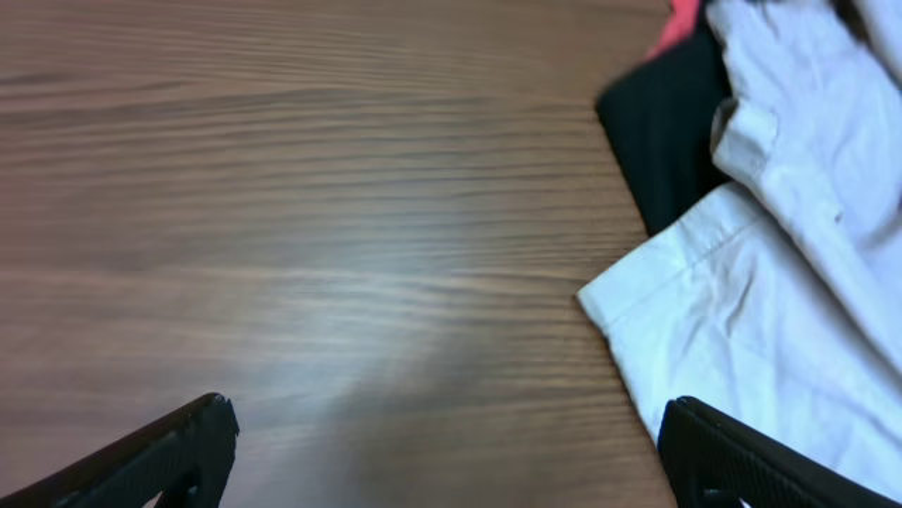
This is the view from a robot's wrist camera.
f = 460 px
vertical error from the gripper axis to the black garment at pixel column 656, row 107, wrist view (centimetres; use signs: + is down) = -3.2
forward reach from the fingertips to the black garment (centimetres) = 24.9
sideways alignment to the black garment (centimetres; positive means right) = 14.0
